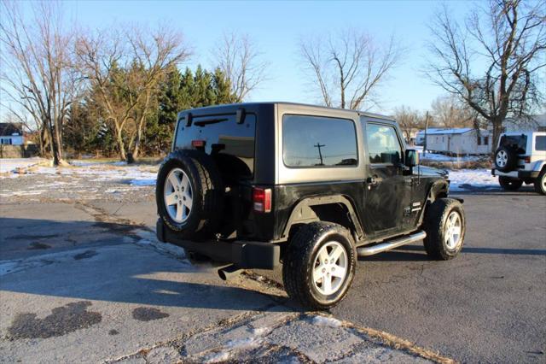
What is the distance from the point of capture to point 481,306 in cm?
416

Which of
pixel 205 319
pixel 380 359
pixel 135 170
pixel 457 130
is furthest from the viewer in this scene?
pixel 457 130

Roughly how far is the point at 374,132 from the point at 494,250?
3.05 meters

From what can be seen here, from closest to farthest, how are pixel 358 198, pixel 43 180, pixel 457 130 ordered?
pixel 358 198 < pixel 43 180 < pixel 457 130

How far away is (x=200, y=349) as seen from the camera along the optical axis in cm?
324

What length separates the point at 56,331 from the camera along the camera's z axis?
11.7 feet

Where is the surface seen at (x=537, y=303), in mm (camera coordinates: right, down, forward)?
(2676, 1232, 4230)

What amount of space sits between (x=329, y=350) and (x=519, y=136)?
13842 millimetres

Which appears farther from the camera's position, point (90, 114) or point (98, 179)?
point (90, 114)

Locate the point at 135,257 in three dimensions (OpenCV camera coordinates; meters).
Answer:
(-1.94, 1.06, 5.87)

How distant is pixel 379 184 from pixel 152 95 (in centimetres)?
3834

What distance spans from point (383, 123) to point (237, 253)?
8.69 feet

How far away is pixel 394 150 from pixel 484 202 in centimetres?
810

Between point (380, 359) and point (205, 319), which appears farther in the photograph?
point (205, 319)

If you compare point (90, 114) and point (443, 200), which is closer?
point (443, 200)

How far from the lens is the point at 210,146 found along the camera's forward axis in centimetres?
434

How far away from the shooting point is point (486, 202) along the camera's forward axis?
39.4 feet

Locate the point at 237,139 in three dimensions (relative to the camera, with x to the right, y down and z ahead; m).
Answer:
(-0.35, -0.41, 4.07)

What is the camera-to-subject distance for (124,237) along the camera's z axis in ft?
23.5

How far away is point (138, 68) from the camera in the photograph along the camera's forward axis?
125ft

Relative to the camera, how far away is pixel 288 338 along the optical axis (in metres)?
3.40

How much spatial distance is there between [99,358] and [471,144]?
5136 centimetres

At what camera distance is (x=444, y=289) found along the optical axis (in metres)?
4.68
